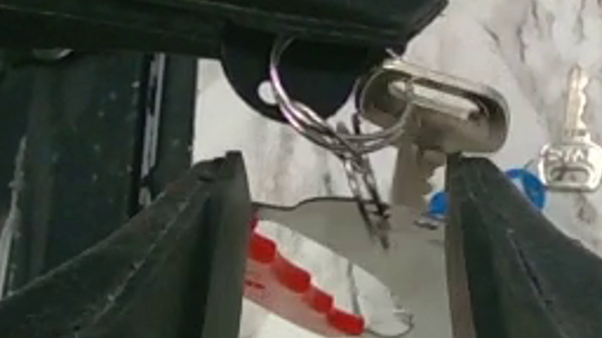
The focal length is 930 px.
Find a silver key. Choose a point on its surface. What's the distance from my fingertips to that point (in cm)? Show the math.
Where the fingertips would meet: at (344, 179), depth ≈ 14.9 cm
Silver key: at (570, 167), depth ≈ 35.6 cm
Ahead = object depth − fingertip depth = 35.6 − 14.9 = 20.7 cm
Right of the fingertips ≈ 7.9 cm
Down from the fingertips ≈ 2.3 cm
Distance = √(ahead² + right² + down²) = √(20.7² + 7.9² + 2.3²) = 22.3 cm
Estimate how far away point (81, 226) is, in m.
0.424
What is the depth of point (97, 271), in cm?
9.6
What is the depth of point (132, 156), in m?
0.435
